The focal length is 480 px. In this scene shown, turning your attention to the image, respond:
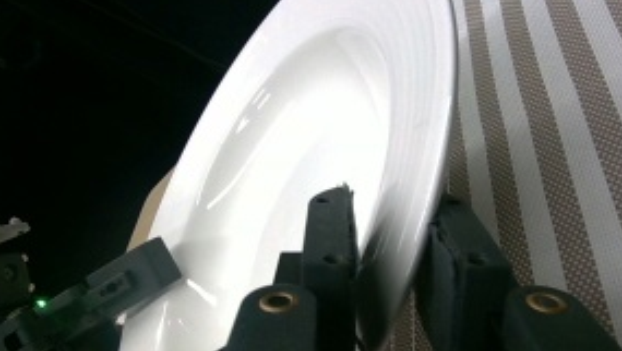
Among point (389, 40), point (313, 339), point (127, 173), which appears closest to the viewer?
point (313, 339)

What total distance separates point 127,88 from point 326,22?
156.4 centimetres

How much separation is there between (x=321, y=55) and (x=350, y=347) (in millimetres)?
155

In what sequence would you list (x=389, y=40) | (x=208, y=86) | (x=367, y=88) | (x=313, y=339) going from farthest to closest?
(x=208, y=86) → (x=367, y=88) → (x=389, y=40) → (x=313, y=339)

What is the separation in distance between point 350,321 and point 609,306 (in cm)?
11.2

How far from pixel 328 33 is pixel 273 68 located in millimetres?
42

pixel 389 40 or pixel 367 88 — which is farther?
pixel 367 88

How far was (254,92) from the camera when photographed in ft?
0.796

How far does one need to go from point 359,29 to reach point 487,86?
94 millimetres

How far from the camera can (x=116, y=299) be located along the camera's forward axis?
24.5 cm

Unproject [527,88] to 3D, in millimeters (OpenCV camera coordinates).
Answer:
(100, -40, 215)

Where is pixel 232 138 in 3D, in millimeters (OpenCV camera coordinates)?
(-41, -19, 253)

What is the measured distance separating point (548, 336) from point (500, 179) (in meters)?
0.155

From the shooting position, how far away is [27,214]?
4.158ft

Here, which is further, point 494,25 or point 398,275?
point 494,25

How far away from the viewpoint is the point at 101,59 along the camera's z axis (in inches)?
61.25

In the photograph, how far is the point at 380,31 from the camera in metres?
0.162

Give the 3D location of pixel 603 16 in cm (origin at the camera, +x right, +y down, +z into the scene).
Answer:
(12.5, -6.8, 19.7)

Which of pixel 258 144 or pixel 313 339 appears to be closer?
pixel 313 339

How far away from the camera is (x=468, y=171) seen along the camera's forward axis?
0.729 ft

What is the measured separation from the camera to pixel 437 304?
80mm

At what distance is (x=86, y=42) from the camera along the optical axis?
5.043 feet

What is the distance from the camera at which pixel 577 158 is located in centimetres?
17.6
